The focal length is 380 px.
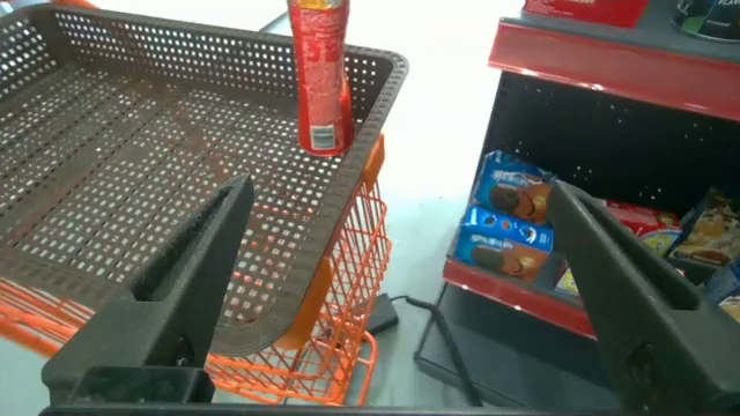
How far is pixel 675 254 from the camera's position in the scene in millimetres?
616

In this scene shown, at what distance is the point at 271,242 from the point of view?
1.229 ft

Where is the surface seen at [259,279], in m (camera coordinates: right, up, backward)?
(-0.102, -0.063, -0.351)

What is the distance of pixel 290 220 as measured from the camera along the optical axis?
389 millimetres

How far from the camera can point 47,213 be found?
1.256 feet

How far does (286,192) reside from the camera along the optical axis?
1.340ft

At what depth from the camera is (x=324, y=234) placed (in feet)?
0.885

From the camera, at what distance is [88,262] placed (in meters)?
0.352

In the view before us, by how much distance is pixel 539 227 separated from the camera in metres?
0.584

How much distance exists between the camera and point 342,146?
0.413 meters

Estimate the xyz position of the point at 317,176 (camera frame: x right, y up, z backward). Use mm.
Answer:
(-58, 40, -422)
